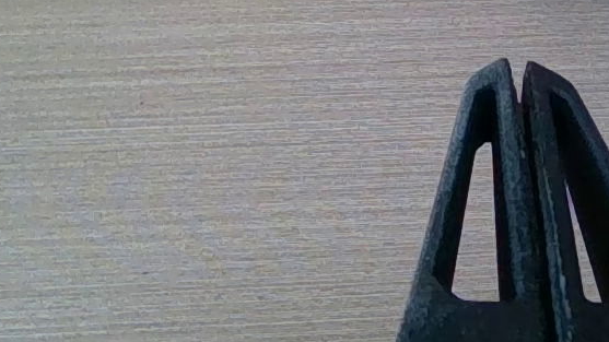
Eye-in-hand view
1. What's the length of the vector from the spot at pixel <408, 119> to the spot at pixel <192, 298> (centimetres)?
8.8
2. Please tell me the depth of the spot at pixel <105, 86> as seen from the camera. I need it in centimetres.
25.9
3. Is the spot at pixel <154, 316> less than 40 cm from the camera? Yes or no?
yes
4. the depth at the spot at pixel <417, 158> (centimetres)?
23.4
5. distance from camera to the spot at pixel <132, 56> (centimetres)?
26.1
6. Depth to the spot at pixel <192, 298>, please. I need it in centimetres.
22.9
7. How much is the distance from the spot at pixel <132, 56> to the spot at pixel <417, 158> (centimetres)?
10.6
